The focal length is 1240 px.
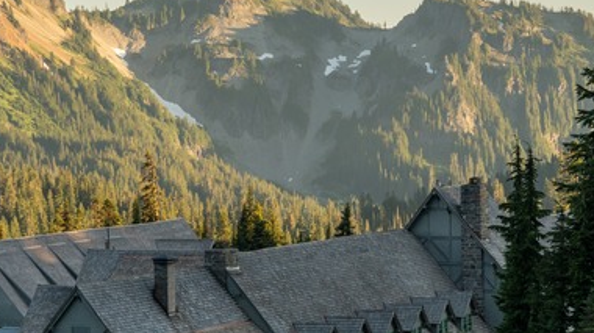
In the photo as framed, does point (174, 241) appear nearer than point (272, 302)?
No

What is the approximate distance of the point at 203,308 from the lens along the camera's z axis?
59299 millimetres

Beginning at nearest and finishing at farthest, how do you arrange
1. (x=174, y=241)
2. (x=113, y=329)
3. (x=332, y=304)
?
1. (x=113, y=329)
2. (x=332, y=304)
3. (x=174, y=241)

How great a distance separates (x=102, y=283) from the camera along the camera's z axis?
5591 cm

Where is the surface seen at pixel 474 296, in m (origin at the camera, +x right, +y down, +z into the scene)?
(11.10, 8.12, 77.05)

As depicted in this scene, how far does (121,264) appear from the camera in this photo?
6745cm

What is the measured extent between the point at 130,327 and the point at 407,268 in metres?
26.4

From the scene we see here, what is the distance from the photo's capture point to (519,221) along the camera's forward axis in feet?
181

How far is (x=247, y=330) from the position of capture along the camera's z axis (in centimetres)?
5988

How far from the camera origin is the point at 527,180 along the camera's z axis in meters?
55.3

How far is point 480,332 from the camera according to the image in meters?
74.3

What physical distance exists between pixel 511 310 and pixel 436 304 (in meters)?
16.3

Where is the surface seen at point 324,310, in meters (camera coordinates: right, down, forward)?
(1.45, 7.67, 66.04)

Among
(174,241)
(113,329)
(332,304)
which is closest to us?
(113,329)

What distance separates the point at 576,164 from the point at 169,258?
747 inches

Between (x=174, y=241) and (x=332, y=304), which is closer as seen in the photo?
(x=332, y=304)

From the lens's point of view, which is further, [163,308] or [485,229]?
[485,229]

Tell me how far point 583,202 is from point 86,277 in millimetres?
35001

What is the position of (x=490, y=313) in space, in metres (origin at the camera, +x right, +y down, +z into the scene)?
(12.02, 9.15, 76.56)

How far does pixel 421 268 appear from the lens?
78052 millimetres

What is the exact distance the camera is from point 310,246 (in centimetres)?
7119

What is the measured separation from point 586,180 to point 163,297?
1981cm

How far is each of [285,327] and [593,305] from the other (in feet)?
90.1
